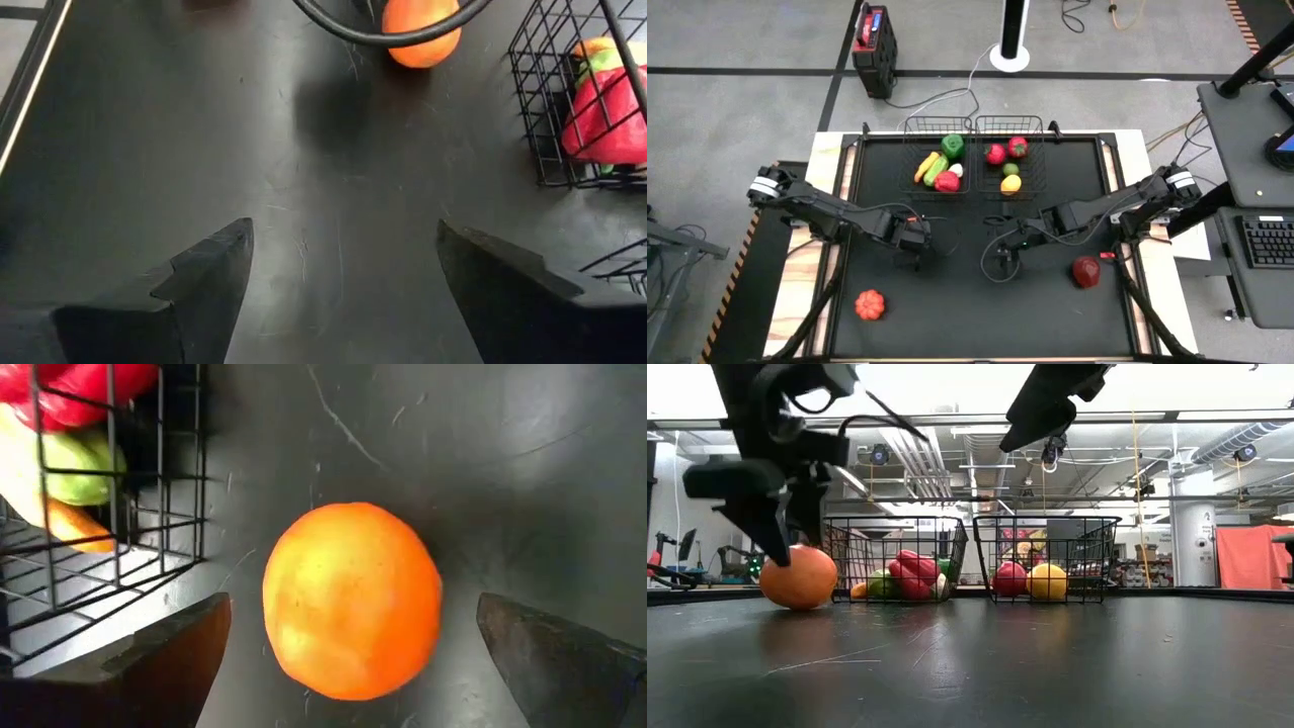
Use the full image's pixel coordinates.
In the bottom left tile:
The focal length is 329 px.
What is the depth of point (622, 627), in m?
0.129
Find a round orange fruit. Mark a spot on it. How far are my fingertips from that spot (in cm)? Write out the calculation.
Where the fingertips would meet: pixel (357, 606), depth ≈ 11.0 cm
Round orange fruit: pixel (344, 586), depth ≈ 10.0 cm
Ahead = object depth − fingertip depth = 10.0 − 11.0 = -1.0 cm
Right of the fingertips ≈ -0.5 cm
Down from the fingertips ≈ -0.8 cm
Total distance = √(ahead² + right² + down²) = √((-1.0)² + (-0.5)² + (-0.8)²) = 1.4 cm
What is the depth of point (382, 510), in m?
0.121
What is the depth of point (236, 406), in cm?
18.0
